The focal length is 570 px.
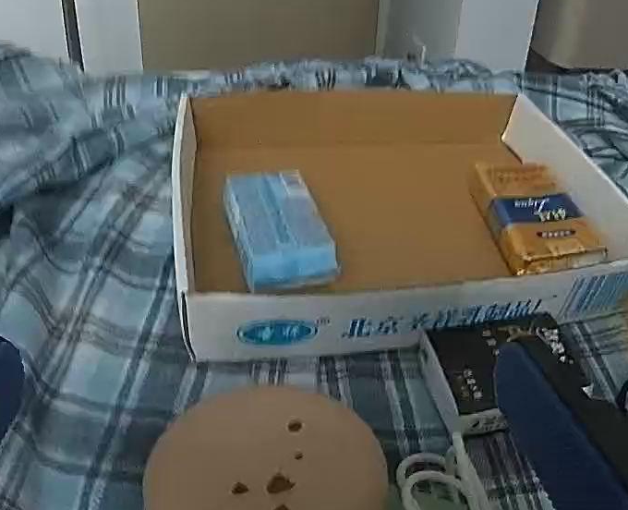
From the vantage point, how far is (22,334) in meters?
0.217

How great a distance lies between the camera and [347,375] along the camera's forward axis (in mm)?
239

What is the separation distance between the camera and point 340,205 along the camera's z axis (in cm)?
32.9

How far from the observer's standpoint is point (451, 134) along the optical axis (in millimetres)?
390

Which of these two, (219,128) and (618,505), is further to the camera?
(219,128)

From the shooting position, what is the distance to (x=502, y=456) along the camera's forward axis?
8.31 inches

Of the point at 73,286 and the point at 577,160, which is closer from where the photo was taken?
the point at 73,286

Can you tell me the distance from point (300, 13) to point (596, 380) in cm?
105.2

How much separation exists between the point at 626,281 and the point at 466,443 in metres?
0.118

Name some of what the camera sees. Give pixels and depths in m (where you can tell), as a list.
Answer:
- blue pack (281, 230): 0.266 m
- box (354, 318): 0.226 m
- black pack (483, 365)

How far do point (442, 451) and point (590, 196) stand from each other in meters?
0.188

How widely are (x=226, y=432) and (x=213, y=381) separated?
42 millimetres

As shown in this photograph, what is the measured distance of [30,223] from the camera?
0.889ft

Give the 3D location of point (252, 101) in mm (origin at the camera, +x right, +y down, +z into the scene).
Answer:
(-39, -97, 350)

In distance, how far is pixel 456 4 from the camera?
1.303 meters

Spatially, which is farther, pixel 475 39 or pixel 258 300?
pixel 475 39

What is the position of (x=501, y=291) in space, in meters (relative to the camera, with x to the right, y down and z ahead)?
(0.080, 0.017, 0.234)

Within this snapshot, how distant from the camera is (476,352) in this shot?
0.226 metres
